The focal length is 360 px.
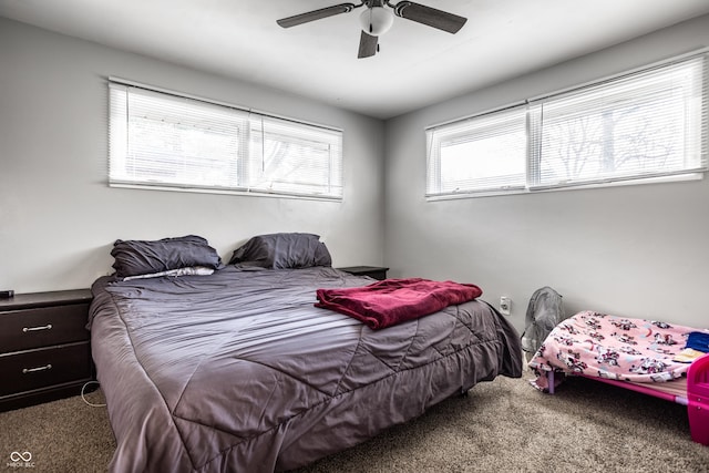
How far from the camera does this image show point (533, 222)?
3125 millimetres

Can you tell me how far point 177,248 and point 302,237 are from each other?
1161mm

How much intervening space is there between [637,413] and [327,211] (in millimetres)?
3030

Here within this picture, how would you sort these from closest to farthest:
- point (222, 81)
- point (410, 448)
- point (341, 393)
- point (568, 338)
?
point (341, 393)
point (410, 448)
point (568, 338)
point (222, 81)

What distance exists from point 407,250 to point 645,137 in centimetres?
238

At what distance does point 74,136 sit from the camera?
2576 millimetres

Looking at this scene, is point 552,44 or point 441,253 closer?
point 552,44

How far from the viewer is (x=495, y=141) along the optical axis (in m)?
3.44

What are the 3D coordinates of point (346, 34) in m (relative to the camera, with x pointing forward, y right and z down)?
(2.55, -0.06, -1.44)

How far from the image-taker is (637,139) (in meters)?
2.58

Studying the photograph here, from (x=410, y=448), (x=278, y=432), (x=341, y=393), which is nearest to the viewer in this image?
(x=278, y=432)

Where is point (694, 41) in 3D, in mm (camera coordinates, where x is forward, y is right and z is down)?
(2352, 2243, -1288)

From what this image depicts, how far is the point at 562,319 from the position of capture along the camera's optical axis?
9.27ft

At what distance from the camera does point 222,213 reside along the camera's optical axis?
3238 millimetres

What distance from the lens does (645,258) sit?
2.52 metres

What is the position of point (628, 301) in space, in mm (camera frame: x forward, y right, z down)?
(2600, 2003, 477)

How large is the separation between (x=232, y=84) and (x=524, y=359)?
349cm

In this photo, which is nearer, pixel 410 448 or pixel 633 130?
pixel 410 448

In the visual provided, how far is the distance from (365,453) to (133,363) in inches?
40.8

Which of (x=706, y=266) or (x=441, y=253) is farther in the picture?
(x=441, y=253)

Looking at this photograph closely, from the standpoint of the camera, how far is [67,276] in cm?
256

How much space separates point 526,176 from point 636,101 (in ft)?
2.96

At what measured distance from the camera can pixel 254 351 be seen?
1.20 meters
